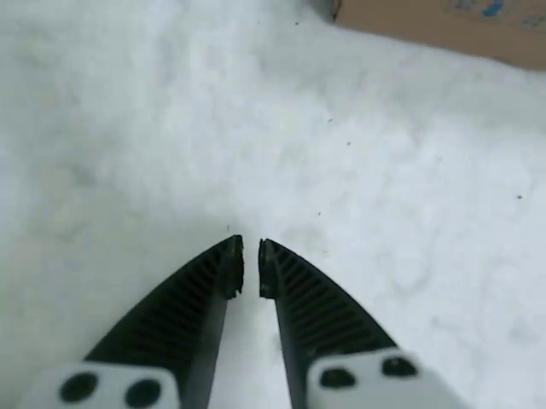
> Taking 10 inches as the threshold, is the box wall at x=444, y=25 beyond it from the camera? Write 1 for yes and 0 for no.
0
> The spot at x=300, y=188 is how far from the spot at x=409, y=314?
2.7 inches.
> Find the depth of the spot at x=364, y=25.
6.4 inches.
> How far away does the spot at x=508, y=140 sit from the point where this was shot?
6.6 inches.
